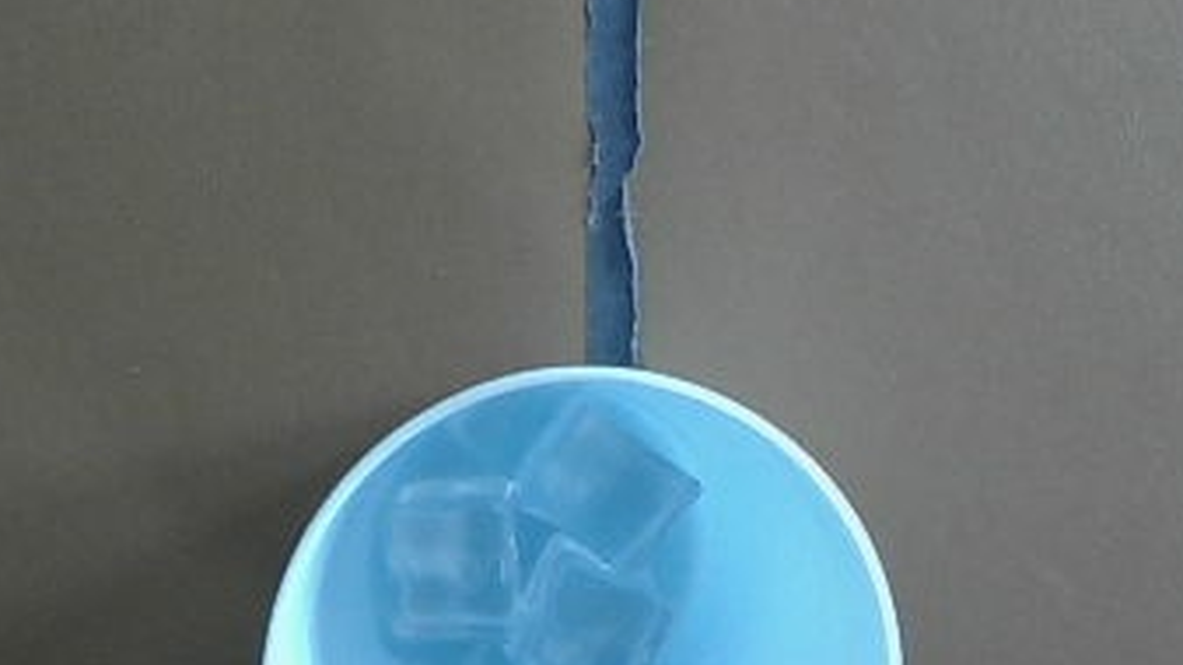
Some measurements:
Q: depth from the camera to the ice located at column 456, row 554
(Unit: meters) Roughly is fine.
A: 0.27 meters.
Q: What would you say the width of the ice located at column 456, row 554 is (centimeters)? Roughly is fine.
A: 2 centimeters.
